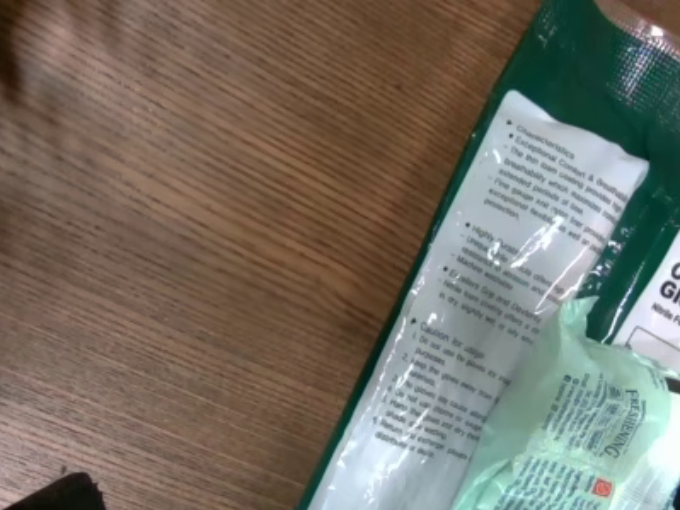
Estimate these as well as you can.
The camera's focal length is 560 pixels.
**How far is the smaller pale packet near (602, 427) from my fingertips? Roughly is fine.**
The smaller pale packet near (602, 427) is 3 in away.

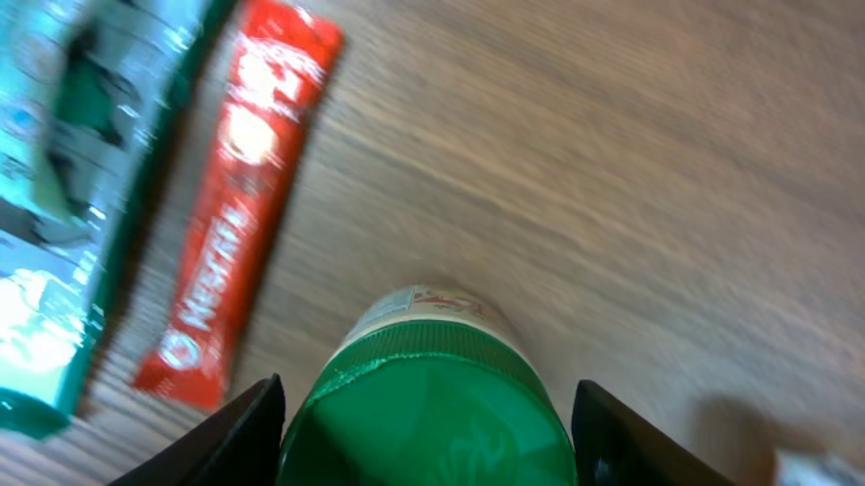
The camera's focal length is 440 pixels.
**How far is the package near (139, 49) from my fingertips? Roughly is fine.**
The package near (139, 49) is 6 in away.

